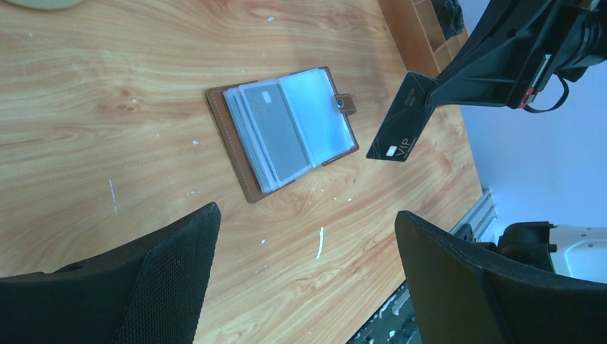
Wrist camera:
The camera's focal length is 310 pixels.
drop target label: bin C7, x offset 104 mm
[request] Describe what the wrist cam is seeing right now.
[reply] The view looks down at a light wood surface with an open wallet-like holder that has a brown edge and pale blue and grey inner panels. A black gripper at the upper right is holding a dark card, and two more dark jaws poke in from the bottom. Past the table edge there's a white area and some dark gear.
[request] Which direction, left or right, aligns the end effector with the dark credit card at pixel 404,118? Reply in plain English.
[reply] Hmm, right.
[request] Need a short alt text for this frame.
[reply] Black robot gripper holding a dark VIP card over a wooden table beside an open wallet-like holder.
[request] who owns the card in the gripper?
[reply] Can't tell, nothing visible in the photo says who it belongs to.
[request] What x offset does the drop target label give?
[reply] The label gives an x offset of 104 mm.
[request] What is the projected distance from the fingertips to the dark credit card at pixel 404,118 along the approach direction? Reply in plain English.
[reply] Around 13.9 cm forward.
